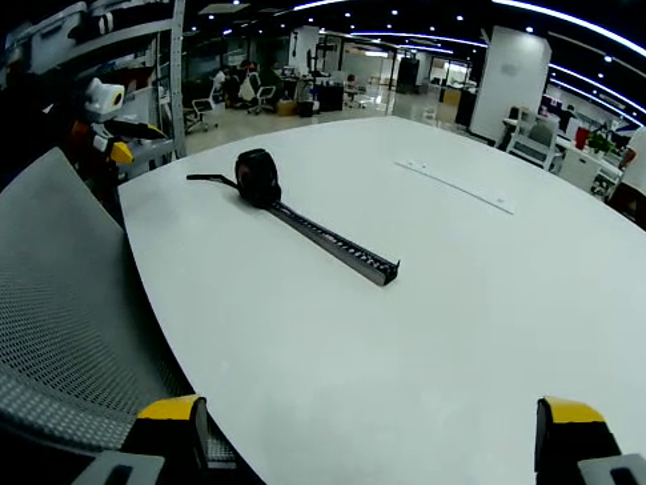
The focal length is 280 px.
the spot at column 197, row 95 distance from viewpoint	169 inches
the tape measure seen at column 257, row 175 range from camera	17 inches
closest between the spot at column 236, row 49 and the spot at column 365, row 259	the spot at column 365, row 259
